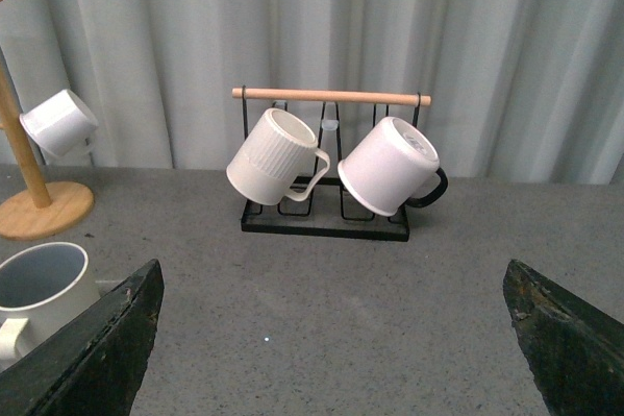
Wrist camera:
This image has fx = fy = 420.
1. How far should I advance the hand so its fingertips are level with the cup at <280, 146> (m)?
0.35 m
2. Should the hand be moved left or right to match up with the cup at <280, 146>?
left
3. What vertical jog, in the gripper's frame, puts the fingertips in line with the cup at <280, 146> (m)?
down 0.14 m
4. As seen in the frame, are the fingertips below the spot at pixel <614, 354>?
no
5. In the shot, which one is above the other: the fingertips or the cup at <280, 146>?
the cup at <280, 146>
